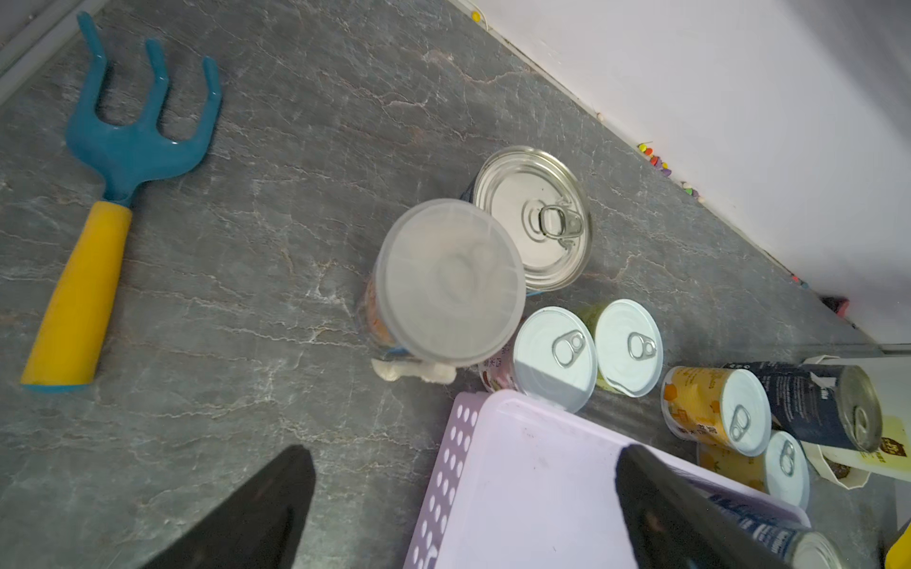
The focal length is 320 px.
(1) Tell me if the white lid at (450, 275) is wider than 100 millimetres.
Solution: no
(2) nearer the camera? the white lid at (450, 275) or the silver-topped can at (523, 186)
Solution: the white lid
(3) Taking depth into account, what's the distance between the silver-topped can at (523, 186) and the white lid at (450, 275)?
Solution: 95 millimetres
